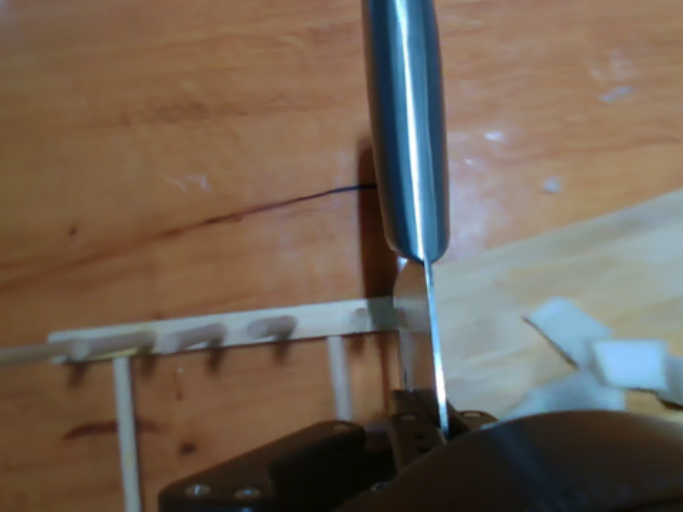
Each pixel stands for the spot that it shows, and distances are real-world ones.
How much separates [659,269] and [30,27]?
0.418 meters

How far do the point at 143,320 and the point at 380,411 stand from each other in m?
0.158

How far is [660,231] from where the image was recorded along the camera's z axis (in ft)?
1.198

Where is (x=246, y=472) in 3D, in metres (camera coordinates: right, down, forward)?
(-0.017, 0.039, 0.116)

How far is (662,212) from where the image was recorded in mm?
367

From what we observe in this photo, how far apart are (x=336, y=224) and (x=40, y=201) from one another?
0.636 feet

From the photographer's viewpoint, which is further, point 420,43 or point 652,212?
point 652,212

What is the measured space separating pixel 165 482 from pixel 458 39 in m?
0.327

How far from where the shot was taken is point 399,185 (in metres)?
0.181

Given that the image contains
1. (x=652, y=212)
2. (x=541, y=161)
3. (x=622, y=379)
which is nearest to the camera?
(x=622, y=379)

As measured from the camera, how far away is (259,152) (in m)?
0.404

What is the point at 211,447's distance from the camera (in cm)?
39.1

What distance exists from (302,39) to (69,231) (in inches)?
7.63

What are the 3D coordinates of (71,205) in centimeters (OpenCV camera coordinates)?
(-17.4, -3.3, 40.9)

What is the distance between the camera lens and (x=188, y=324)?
0.385 m

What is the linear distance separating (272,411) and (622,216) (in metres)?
0.230

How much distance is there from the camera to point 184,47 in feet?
1.357

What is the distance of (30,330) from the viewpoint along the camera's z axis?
0.404 meters

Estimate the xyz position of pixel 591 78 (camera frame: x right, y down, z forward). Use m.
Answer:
(0.148, -0.105, 0.393)

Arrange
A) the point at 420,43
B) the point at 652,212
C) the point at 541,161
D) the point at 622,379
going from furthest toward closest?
1. the point at 541,161
2. the point at 652,212
3. the point at 622,379
4. the point at 420,43

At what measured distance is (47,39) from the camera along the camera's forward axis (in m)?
0.420

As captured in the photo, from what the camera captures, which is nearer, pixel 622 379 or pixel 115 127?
pixel 622 379

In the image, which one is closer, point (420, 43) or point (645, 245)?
point (420, 43)
